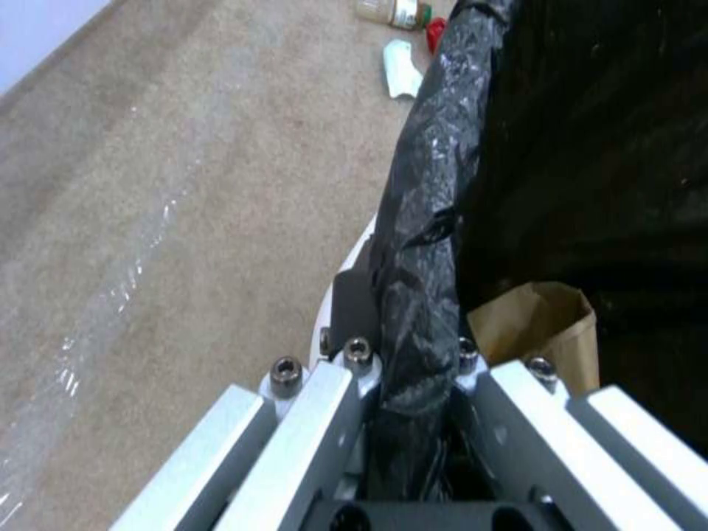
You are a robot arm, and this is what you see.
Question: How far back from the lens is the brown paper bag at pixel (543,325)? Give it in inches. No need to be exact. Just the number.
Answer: 10

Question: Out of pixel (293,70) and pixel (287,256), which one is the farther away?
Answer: pixel (293,70)

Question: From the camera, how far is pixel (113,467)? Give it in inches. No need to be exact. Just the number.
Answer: 15

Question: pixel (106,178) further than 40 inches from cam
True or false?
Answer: false

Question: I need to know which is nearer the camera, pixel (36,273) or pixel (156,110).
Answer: pixel (36,273)

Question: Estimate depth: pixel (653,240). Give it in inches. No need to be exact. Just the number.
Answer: 8

